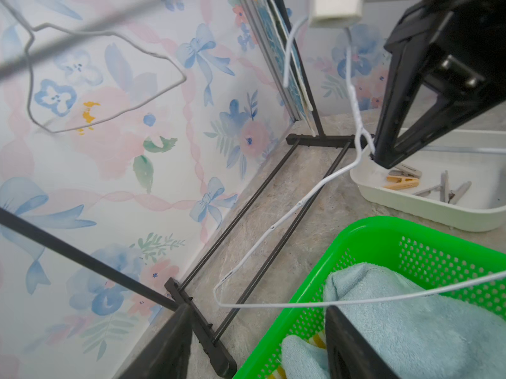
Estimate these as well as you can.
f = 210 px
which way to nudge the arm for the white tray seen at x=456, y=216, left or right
Pretty sure it's right.
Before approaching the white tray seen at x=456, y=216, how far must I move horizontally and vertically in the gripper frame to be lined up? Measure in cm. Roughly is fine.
Move the gripper 29 centimeters right and 8 centimeters down.
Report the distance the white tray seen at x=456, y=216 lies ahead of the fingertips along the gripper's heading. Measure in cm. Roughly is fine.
20 centimeters in the pointing direction.
